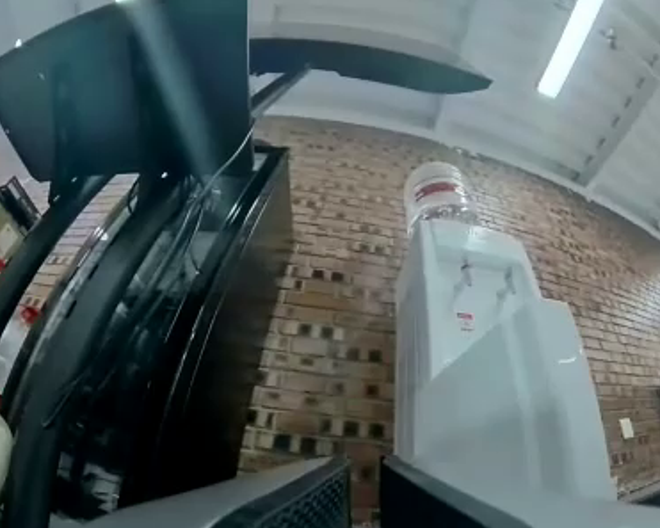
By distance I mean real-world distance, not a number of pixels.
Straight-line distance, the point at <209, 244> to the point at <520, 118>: 2.718 m.
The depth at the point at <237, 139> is 0.338 m.
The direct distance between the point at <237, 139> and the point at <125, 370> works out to 0.336 m.
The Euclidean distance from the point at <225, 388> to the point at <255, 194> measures 0.429 m.
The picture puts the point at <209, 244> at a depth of 0.503 m.
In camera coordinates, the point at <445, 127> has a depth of 2.194 m.
